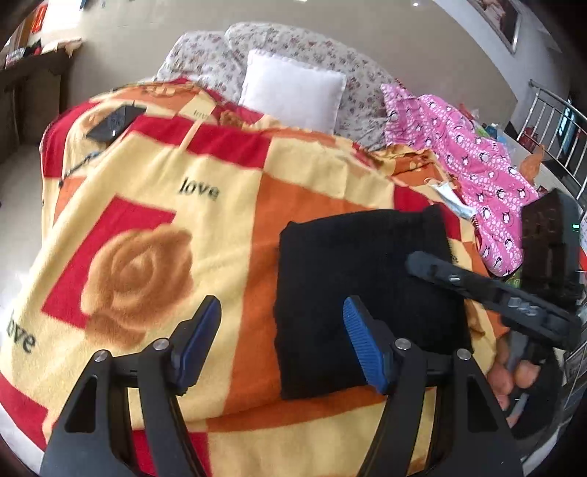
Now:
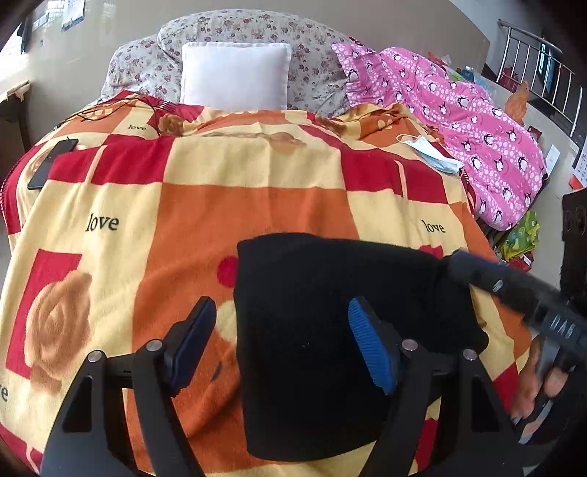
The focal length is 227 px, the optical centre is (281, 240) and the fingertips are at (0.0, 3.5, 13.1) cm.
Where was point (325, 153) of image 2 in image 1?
[384, 183]
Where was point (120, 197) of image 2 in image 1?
[220, 172]
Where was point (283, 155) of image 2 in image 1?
[356, 176]
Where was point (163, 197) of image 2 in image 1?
[263, 184]
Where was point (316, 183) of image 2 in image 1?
[374, 205]
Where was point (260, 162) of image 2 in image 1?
[339, 177]
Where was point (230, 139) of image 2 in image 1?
[320, 152]
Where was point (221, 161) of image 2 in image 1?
[310, 168]
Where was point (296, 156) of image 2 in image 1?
[364, 180]
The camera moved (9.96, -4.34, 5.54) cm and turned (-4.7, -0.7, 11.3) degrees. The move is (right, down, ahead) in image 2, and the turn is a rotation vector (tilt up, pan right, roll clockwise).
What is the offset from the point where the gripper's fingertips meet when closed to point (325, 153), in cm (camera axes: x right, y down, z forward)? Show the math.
In image 1: (384, 183)
Lens distortion: too large to triangulate
Depth ≈ 30.3 cm
Right of the camera ≈ 6.2 cm
Down from the camera ≈ -12.4 cm
From the fingertips = (right, down, depth) - fingertips = (6.2, -12.4, 30.3) - (0.0, 3.5, 13.1) = (6.2, -15.9, 17.2) cm
Between the fingers? no
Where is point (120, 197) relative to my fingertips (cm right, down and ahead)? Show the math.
In image 1: (220, 172)
Lens distortion: too large to triangulate
Depth ≈ 22.0 cm
Right of the camera ≈ -19.5 cm
Down from the camera ≈ -5.1 cm
From the fingertips = (right, down, depth) - fingertips = (-19.5, -5.1, 22.0) - (0.0, 3.5, 13.1) = (-19.5, -8.6, 8.9) cm
Between the fingers? no
